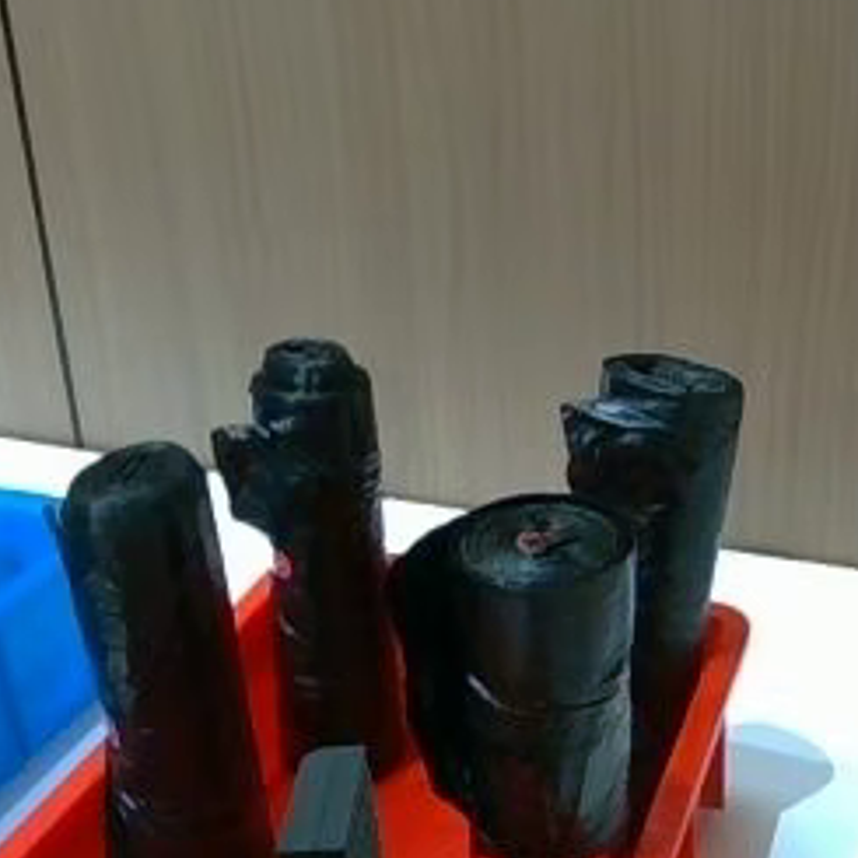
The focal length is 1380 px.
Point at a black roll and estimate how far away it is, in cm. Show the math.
Location: (183, 800)
Edges: (99, 692), (240, 668)
Apparent size = √((240 − 99)² + (692 − 668)²) = 143 px
Real size ≈ 3.8 cm
Distance = focal length × real size ÷ apparent size = 1380 × 3.8 ÷ 143 = 36.7 cm
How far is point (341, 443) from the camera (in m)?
0.451
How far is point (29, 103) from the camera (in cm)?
69.2
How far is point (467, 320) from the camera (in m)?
0.660
